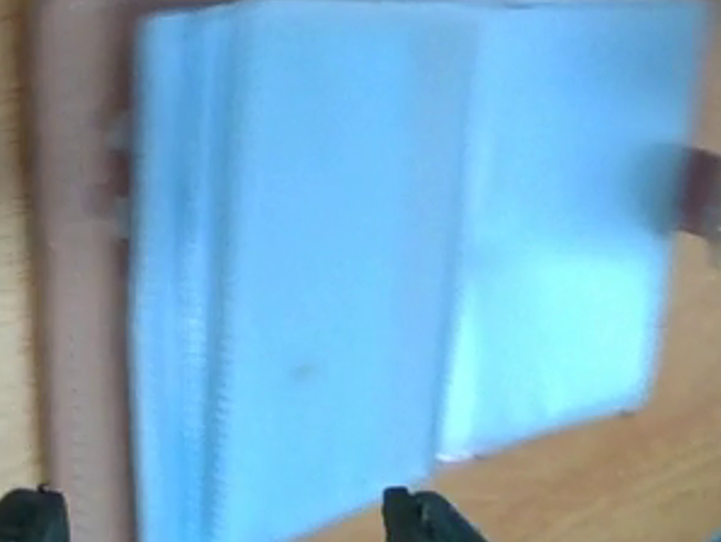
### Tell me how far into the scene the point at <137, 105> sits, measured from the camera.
~13.1 centimetres

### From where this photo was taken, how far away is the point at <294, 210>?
~15.1 centimetres

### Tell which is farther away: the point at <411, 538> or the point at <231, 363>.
the point at <231, 363>

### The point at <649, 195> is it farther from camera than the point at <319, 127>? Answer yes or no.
yes

